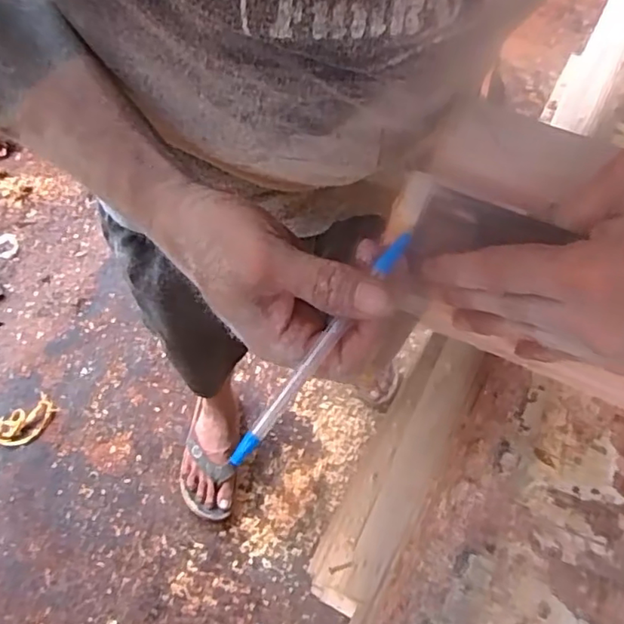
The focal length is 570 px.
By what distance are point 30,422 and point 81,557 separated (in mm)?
283

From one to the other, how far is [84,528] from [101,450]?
5.73 inches

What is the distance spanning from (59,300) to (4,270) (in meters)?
0.164

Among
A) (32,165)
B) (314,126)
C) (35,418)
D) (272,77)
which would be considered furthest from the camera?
(32,165)

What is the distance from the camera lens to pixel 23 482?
1.065m

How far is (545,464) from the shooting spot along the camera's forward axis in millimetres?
332

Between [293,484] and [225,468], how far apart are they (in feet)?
0.467

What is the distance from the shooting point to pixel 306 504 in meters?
1.107

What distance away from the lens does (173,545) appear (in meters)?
1.053

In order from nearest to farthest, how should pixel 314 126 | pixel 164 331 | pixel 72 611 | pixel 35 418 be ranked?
pixel 314 126
pixel 164 331
pixel 72 611
pixel 35 418

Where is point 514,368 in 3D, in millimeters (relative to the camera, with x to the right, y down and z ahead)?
(123, 34, 356)

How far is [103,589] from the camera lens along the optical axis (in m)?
1.012

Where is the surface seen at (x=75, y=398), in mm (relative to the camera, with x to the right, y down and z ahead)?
(-491, 180, 1139)

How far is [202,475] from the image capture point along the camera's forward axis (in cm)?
108.0

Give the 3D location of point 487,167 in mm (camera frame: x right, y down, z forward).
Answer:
(92, -76, 306)

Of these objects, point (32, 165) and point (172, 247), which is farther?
point (32, 165)

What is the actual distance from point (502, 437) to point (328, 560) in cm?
39.5

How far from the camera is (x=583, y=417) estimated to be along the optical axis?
34.5 cm

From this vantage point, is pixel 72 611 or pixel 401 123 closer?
pixel 401 123

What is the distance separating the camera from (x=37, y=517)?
1.046 metres

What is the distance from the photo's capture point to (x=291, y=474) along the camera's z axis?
1.132 meters

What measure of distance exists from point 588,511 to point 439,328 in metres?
0.127
